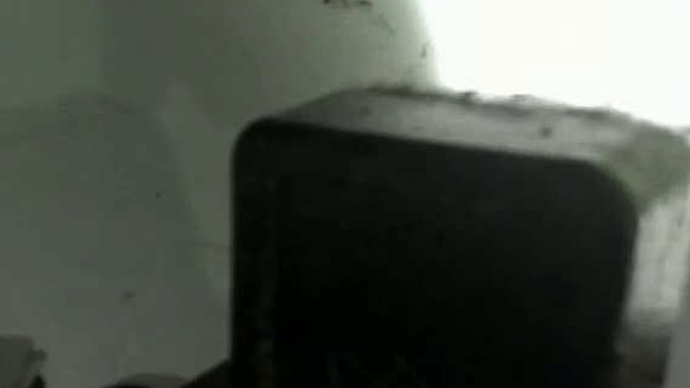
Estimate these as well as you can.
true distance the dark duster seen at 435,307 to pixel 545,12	0.105 meters
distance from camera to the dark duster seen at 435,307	0.100 meters
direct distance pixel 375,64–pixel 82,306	0.083 meters
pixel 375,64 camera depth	0.191 meters
